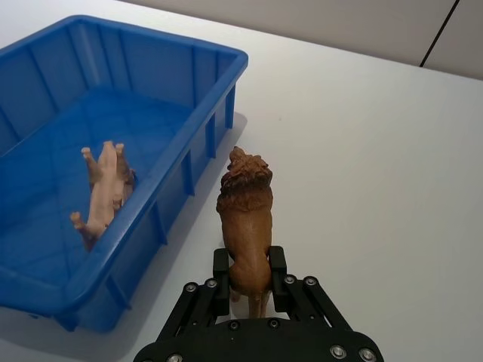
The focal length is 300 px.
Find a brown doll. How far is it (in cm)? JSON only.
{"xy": [244, 216], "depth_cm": 16.5}
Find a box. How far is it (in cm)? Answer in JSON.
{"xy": [158, 38], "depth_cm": 27.3}
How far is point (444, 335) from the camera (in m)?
0.18
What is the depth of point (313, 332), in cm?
10.7
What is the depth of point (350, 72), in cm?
40.8
